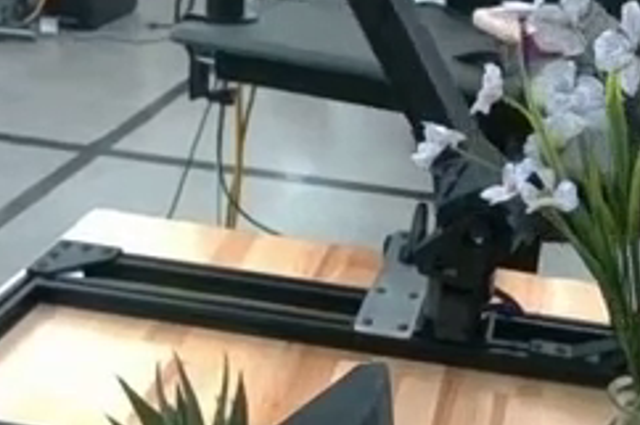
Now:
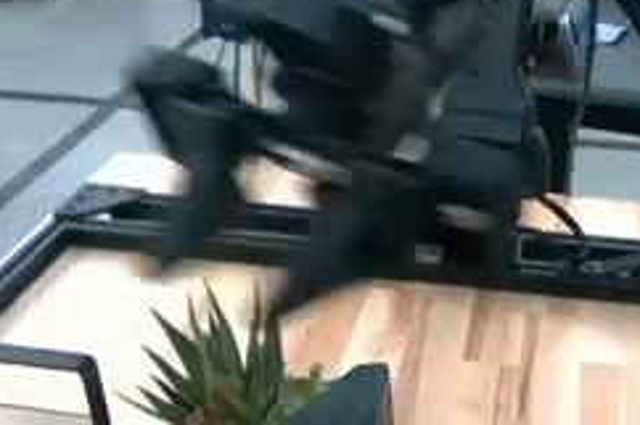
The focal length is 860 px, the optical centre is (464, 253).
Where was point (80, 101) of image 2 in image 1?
[61, 146]
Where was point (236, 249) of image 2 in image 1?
[207, 314]
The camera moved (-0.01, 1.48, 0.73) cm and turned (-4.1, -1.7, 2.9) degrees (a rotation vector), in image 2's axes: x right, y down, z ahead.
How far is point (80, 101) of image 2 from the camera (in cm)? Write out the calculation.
Match in image 1: (61, 146)
Lens distortion: small
Without the rotation = (61, 146) rotated by (4.1, 1.7, -2.9) degrees = (81, 105)
Disparity in y = 105 − 101 = 4 px, too small to triangulate
Depth by eye ≈ 308.2 cm
